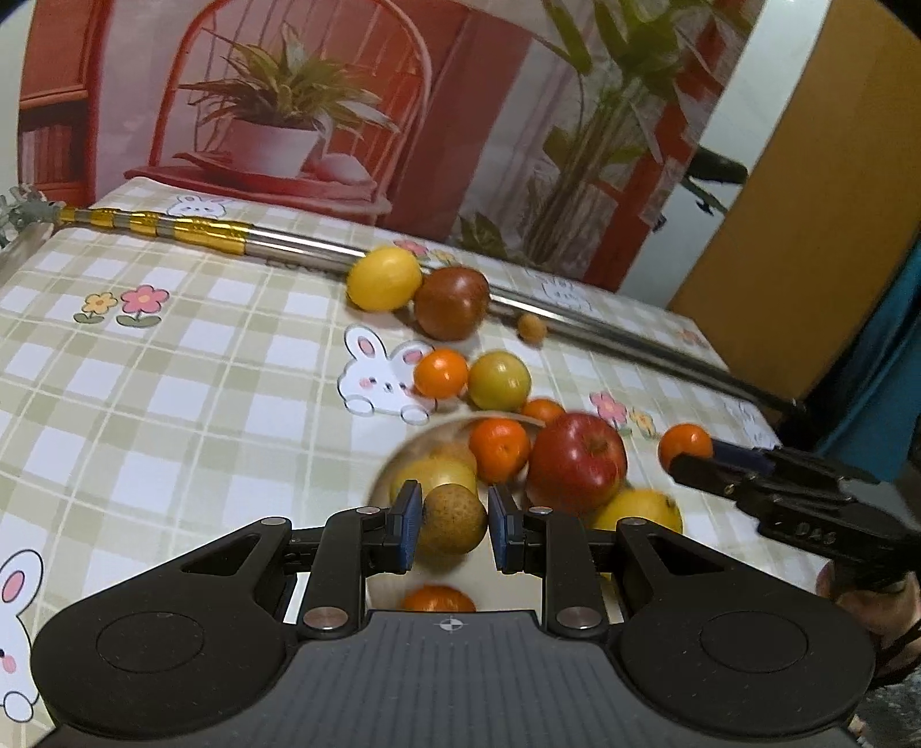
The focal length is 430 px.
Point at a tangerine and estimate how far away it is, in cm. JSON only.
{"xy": [441, 374], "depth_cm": 28.6}
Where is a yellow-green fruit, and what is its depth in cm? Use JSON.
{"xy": [498, 380], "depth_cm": 29.1}
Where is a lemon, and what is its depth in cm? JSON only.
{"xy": [383, 278], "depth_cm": 32.3}
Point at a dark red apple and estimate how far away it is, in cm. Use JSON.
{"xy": [451, 302], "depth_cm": 32.5}
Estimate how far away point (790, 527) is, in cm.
14.4
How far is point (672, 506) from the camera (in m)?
0.21
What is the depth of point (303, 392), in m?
0.26
